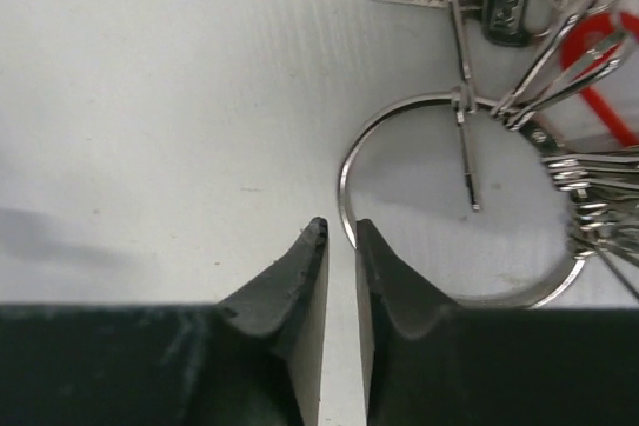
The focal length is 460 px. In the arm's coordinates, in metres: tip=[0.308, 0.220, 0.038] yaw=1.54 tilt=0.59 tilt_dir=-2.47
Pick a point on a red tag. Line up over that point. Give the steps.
Red tag: pixel (597, 25)
Where the gripper would land: (365, 201)
Gap right in the image ~ 0.063 m
Gap up in the image ~ 0.065 m
Image right, in the arm's axes = (cos(yaw), sin(yaw)) = (cos(1.54), sin(1.54)) = (0.031, 1.000)
Image up, in the arm's axes = (-sin(yaw), cos(yaw)) = (-1.000, 0.031)
Move = gap right * image right + gap up * image up = 0.063 * (0.031, 1.000) + 0.065 * (-1.000, 0.031) = (-0.063, 0.065) m
New position = tip + move = (0.308, 0.220) + (-0.063, 0.065) = (0.245, 0.285) m
Length of the move = sqrt((-0.063)**2 + 0.065**2) = 0.091 m
Lined up already (within 0.02 m)? 0.091 >= 0.02, so no
